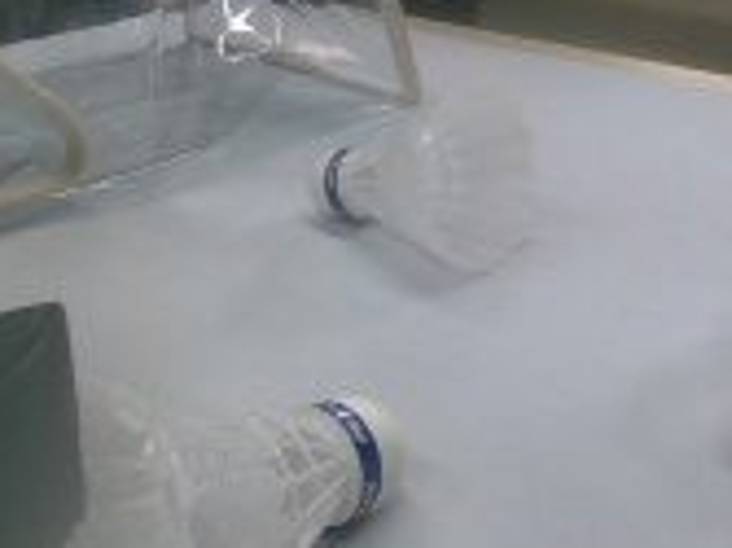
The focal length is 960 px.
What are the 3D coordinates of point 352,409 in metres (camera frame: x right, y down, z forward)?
(-0.002, 0.029, 0.203)

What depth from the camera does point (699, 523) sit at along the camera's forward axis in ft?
0.660

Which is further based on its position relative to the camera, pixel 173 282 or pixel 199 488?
pixel 173 282

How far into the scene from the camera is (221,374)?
0.868 ft

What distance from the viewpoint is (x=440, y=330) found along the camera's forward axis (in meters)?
0.281

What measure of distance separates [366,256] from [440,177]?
3.7 centimetres

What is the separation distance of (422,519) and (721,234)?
17.7 centimetres

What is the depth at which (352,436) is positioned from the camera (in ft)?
0.646

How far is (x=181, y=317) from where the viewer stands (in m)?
0.296

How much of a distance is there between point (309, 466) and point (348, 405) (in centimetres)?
2.4

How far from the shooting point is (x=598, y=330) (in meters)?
0.276

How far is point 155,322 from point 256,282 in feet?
0.120

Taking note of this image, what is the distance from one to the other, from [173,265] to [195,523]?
17.6 cm

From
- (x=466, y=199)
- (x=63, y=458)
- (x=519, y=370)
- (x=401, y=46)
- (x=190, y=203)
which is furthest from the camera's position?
(x=401, y=46)

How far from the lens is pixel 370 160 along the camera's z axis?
32.9cm

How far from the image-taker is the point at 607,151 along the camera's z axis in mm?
403

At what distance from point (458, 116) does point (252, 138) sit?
14.0cm

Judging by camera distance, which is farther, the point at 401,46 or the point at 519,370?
the point at 401,46

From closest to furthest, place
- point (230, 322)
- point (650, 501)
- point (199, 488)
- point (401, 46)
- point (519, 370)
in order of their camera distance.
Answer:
point (199, 488) → point (650, 501) → point (519, 370) → point (230, 322) → point (401, 46)

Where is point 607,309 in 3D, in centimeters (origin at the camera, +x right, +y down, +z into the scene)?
(7.3, 1.1, 28.6)

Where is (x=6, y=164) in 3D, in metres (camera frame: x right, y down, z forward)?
(-0.146, -0.045, 0.401)

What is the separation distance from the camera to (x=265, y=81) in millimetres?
503

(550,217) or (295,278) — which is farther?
(550,217)
